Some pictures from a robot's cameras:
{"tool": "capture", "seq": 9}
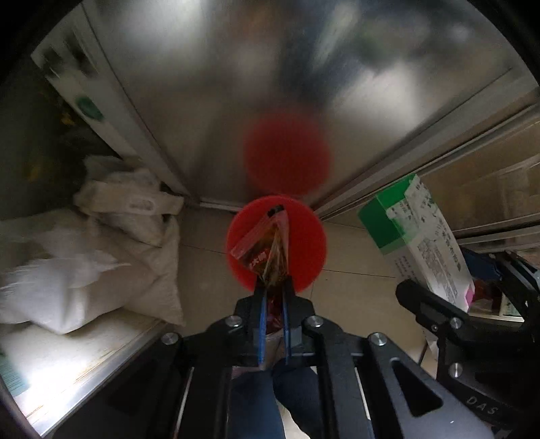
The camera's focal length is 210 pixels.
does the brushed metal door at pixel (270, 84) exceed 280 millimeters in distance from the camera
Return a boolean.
False
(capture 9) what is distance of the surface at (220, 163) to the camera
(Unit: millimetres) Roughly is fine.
Maybe 316 millimeters.
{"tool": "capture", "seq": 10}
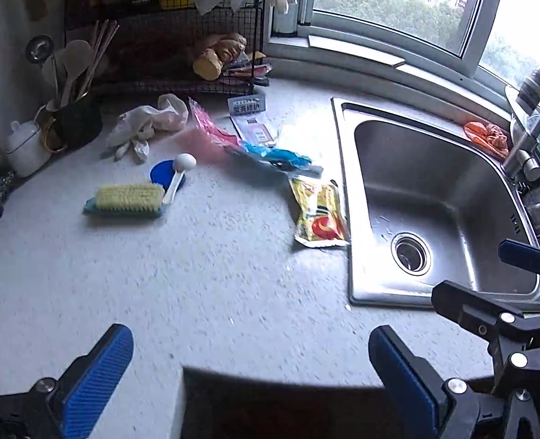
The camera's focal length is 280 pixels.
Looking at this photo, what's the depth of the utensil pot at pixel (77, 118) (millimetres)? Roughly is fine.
Maybe 335 millimeters.
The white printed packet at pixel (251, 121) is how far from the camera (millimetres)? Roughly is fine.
I'd say 408 millimeters.
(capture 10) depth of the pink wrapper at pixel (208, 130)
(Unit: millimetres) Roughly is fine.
It's 348 millimeters away.
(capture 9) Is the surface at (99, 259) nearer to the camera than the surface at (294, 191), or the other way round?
Looks like the surface at (99, 259).
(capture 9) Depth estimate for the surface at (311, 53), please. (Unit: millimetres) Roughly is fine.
It's 105 millimeters away.
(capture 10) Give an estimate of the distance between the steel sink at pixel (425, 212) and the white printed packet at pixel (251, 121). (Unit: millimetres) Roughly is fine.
approx 455 millimeters
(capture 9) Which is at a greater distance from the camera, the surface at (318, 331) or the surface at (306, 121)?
The surface at (306, 121) is the farther one.
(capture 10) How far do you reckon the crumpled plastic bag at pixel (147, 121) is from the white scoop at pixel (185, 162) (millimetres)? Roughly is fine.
About 105 millimeters apart.
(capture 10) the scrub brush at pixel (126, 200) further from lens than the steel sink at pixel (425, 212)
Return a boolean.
False
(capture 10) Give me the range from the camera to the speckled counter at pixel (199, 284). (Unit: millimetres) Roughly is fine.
Somewhere near 255 millimeters.
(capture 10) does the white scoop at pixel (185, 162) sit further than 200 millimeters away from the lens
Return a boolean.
True
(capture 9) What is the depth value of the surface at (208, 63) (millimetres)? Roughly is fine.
117 millimeters or so.
